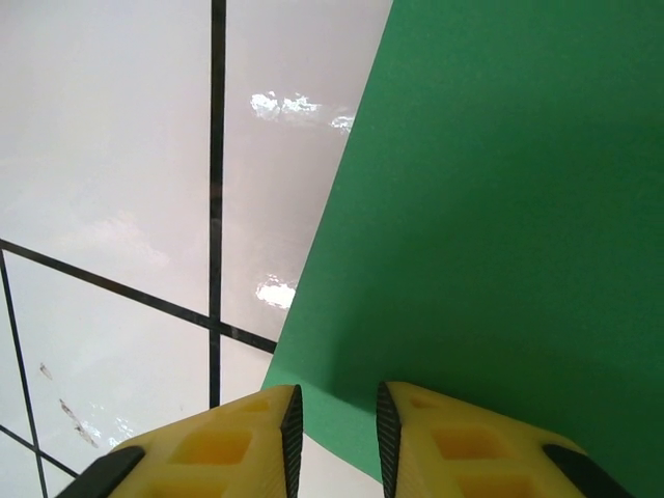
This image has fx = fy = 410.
<question>teleop check: sideways distance from claw to the green paper seen at (482,270)? Report lengths in metres.</question>
<answer>0.027 to the right</answer>
<question>How far is the green paper seen at (482,270) displaced vertically from the end effector's aim, in the end effector frame? Report lengths in metres.</question>
<answer>0.035 up</answer>
